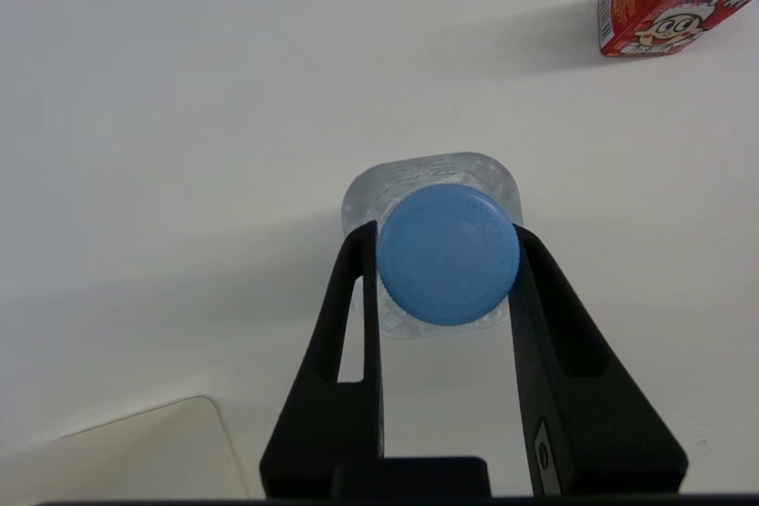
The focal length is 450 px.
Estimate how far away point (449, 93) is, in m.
0.270
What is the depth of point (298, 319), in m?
0.275
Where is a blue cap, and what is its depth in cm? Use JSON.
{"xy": [449, 244], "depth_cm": 9.3}
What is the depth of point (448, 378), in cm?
27.6
